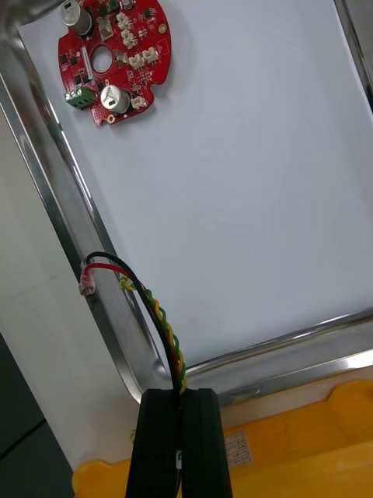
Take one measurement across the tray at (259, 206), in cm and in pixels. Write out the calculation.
Physical size: about 27.0 cm
Edge pixels: (186, 3), (186, 361)
Size in pixels = 361 - 3 = 358 px
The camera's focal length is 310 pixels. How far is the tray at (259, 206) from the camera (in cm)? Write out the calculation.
Depth = focal length * physical size / size in pixels = 310 * 27.0 / 358 = 23.4 cm
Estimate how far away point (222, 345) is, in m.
0.250
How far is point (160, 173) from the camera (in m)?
0.234
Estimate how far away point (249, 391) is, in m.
0.225
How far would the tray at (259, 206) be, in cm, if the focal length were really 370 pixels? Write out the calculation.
Depth = focal length * physical size / size in pixels = 370 * 27.0 / 358 = 27.9 cm
